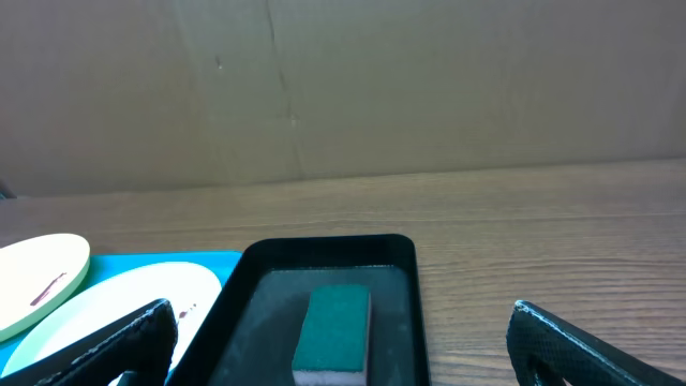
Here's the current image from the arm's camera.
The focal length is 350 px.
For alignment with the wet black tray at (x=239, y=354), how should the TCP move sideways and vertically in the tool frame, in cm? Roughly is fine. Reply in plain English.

Aligning the claw with the wet black tray at (x=239, y=354) in the end effector's frame takes 9 centimeters left and 19 centimeters down.

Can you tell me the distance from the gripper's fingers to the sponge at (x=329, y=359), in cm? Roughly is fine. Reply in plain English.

The distance separating the sponge at (x=329, y=359) from the fingertips is 19 centimeters.

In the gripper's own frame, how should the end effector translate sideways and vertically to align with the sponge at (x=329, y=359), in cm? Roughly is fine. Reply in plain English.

To line the gripper up with the sponge at (x=329, y=359) in its own frame, it should move 1 centimeter left and 15 centimeters down.

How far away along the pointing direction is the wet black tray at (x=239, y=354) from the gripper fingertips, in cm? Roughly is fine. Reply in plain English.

For the fingertips to be even with the wet black tray at (x=239, y=354), the arm must advance 15 centimeters.

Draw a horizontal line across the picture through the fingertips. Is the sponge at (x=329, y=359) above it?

No.

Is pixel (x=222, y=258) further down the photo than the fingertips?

No.

